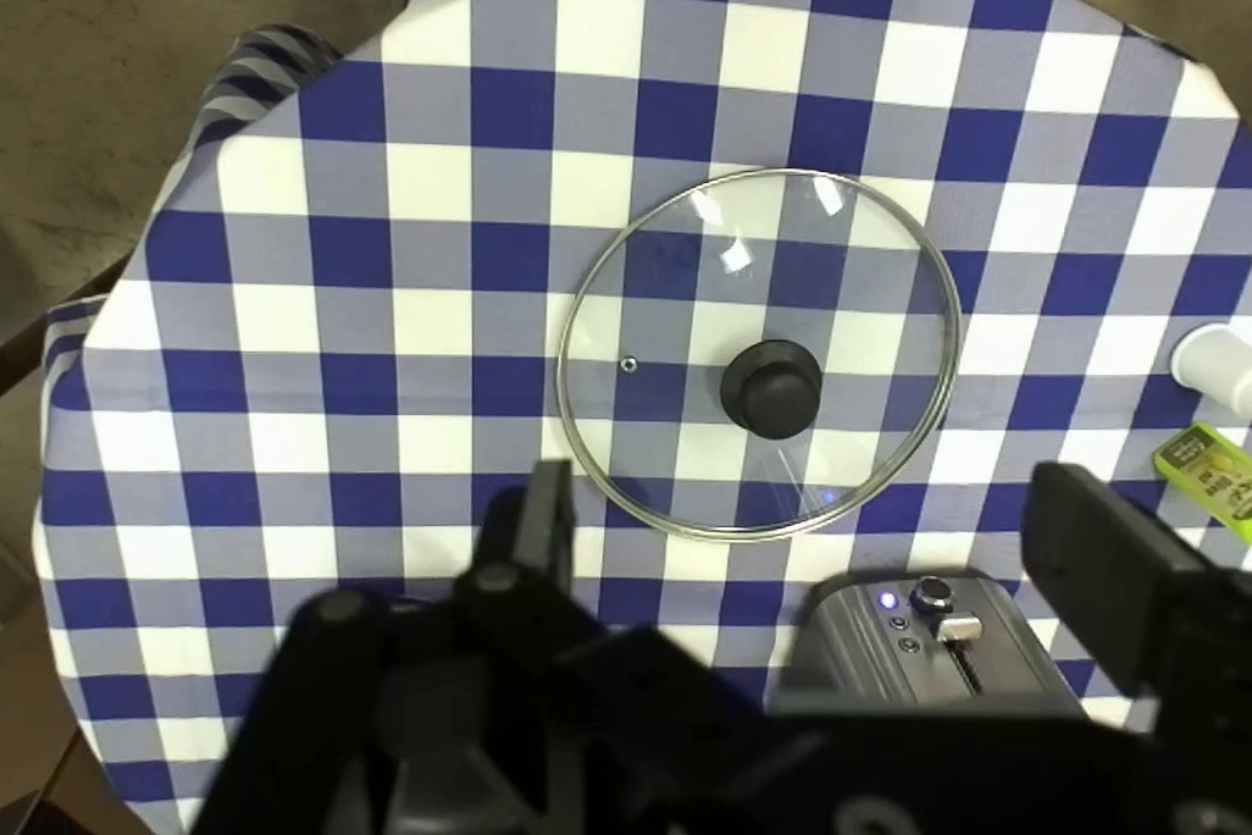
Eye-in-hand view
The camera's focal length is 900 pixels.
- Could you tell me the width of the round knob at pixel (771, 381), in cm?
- 5.9 centimeters
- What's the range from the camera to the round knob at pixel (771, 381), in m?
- 0.507 meters
